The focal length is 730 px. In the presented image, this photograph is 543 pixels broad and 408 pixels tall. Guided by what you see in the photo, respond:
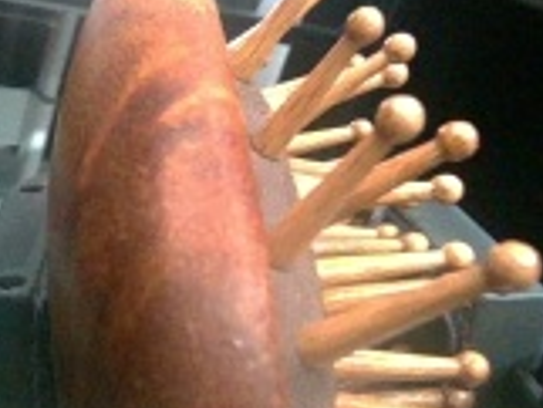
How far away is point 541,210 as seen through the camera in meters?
1.263

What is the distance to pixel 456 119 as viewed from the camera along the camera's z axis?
1374mm

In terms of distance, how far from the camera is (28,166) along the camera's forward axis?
5.670 feet

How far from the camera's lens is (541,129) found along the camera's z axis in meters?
1.268

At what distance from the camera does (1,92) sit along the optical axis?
5.368 ft
